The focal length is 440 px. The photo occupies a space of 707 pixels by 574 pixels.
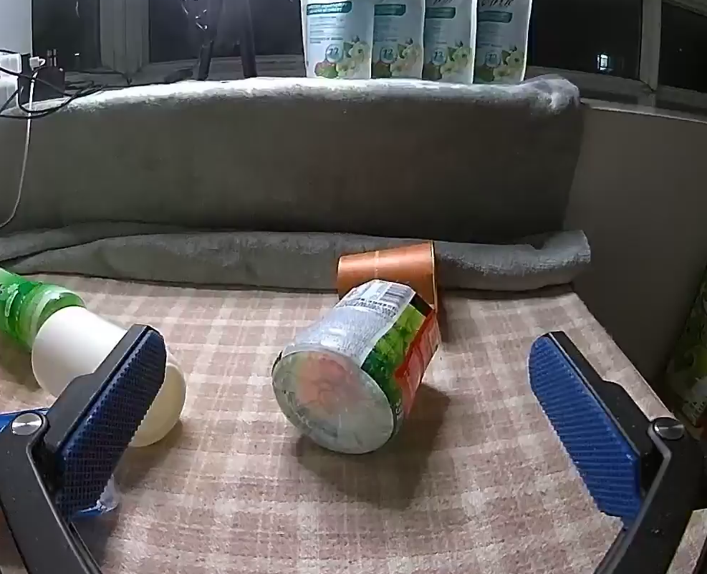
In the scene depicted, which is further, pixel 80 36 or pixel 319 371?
pixel 80 36

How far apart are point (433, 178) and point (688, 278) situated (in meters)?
0.429

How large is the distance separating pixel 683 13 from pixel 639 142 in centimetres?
112.5

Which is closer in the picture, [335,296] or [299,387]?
[299,387]

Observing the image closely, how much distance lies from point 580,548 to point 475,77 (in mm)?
509

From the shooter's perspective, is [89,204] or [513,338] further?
[89,204]

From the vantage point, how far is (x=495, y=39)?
0.465 metres

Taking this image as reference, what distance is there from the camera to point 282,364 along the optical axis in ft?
0.819

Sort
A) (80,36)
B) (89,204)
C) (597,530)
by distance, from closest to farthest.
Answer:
(597,530) < (89,204) < (80,36)

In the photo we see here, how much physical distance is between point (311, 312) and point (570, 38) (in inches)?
45.51

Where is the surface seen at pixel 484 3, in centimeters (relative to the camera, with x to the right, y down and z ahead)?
(16.8, -34.4, 44.7)

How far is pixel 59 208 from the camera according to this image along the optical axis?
1.434 ft

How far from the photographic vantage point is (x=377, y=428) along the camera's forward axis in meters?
0.241

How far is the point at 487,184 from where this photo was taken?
1.419 ft

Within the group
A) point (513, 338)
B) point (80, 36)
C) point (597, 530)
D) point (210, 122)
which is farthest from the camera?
point (80, 36)

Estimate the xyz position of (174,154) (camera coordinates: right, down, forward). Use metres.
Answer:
(-0.185, -0.131, 0.412)

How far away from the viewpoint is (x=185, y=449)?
0.261m

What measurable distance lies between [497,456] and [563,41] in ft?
3.989

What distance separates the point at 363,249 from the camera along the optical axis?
16.55 inches

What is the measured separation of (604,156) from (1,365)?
0.640 m

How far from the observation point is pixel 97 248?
0.428 meters

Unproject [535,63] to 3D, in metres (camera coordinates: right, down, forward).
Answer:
(0.525, -0.611, 1.056)

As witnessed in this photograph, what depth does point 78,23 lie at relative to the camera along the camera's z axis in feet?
2.631
